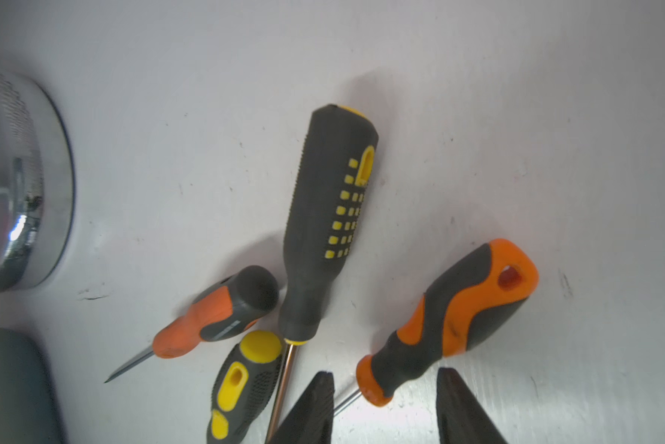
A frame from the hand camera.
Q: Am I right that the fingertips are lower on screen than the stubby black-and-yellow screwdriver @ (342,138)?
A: yes
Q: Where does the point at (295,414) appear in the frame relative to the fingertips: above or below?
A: below
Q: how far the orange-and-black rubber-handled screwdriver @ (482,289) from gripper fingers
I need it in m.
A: 0.051 m
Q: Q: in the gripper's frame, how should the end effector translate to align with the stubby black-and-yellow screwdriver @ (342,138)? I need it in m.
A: left by 0.010 m, then up by 0.077 m
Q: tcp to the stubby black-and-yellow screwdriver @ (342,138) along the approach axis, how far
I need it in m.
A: 0.030 m
